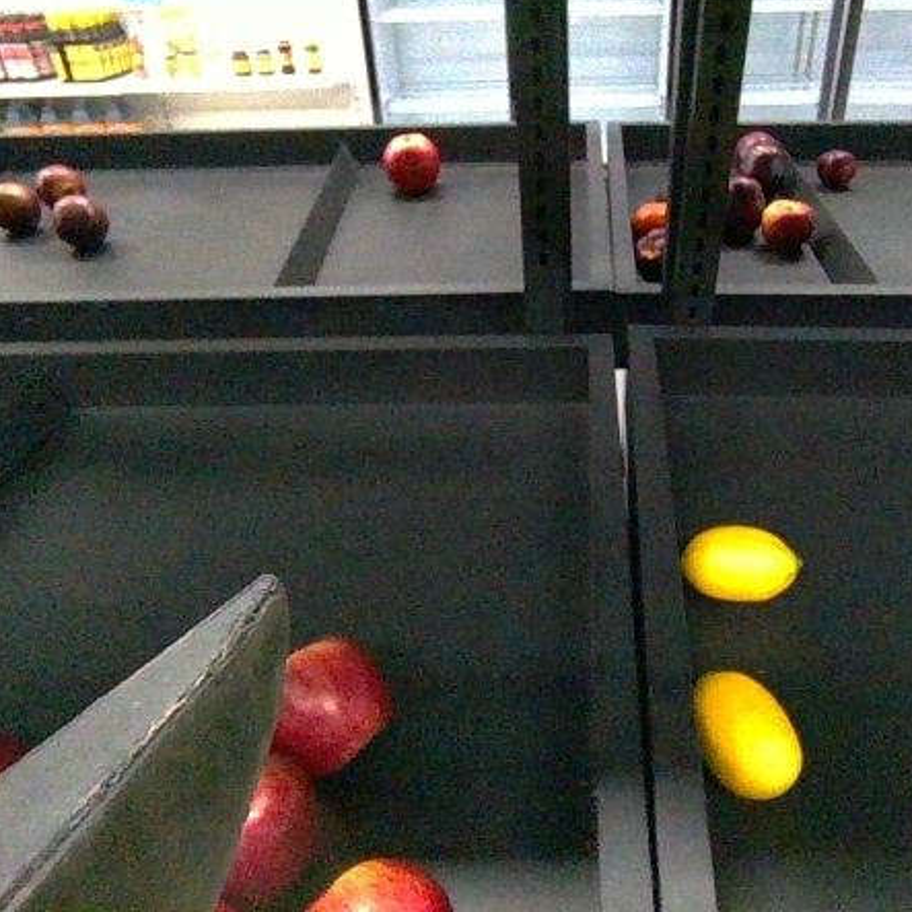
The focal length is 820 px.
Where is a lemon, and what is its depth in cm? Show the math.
Position in the image: (746, 727)
Endpoints: (713, 672), (776, 797)
Span in the image = sqrt((776 - 713)**2 + (797 - 672)**2) = 140 px
Physical span ~ 8.1 cm
Depth = focal length * physical span / span in the image = 820 * 8.1 / 140 = 47.4 cm
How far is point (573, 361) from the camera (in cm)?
85.6
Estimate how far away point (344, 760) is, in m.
0.504
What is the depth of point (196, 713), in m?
0.077
